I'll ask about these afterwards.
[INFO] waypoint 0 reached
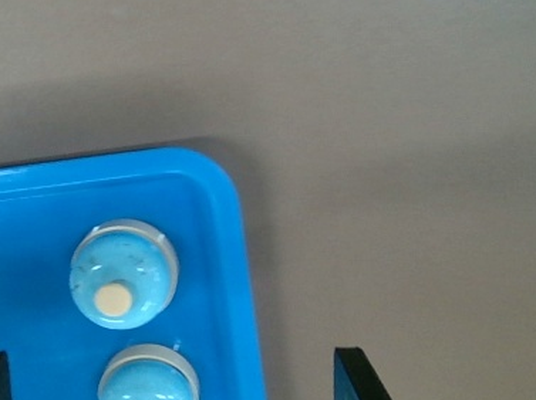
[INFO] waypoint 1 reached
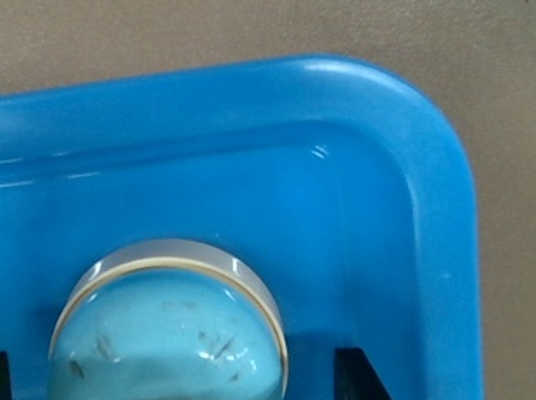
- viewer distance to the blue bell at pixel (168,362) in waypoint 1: 4.9 inches.
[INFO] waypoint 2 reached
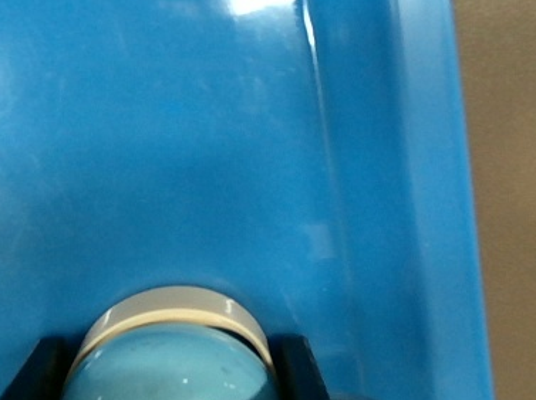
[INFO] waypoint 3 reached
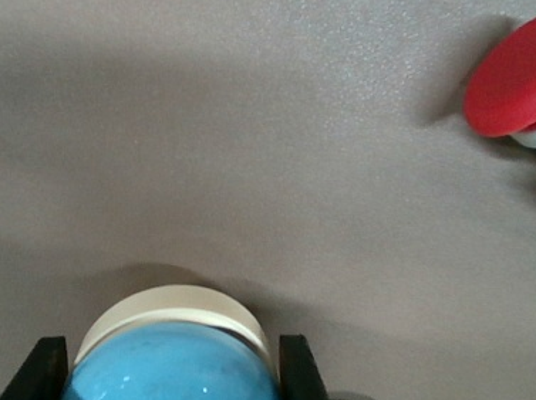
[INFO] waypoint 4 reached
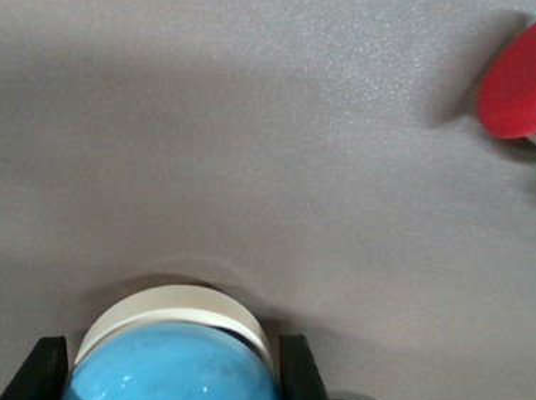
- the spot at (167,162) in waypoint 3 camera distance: 6.3 inches.
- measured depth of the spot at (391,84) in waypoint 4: 6.0 inches.
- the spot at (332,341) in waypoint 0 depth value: 14.3 inches.
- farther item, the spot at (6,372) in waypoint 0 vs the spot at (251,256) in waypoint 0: The spot at (251,256) in waypoint 0.
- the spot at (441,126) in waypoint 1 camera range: 4.8 inches.
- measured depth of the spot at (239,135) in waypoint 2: 5.7 inches.
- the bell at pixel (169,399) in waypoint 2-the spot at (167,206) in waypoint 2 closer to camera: The bell at pixel (169,399) in waypoint 2.
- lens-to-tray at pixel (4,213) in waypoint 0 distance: 12.9 inches.
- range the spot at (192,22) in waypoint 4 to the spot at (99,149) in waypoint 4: 1.7 inches.
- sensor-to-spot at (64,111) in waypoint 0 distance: 12.4 inches.
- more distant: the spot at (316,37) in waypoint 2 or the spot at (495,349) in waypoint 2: The spot at (495,349) in waypoint 2.
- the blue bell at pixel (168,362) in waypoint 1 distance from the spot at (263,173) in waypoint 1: 2.1 inches.
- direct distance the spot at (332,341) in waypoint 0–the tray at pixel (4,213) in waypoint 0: 8.7 inches.
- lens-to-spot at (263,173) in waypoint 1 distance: 5.8 inches.
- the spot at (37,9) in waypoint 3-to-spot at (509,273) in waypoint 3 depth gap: 1.3 inches.
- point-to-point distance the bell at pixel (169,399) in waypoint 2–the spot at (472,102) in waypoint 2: 4.3 inches.
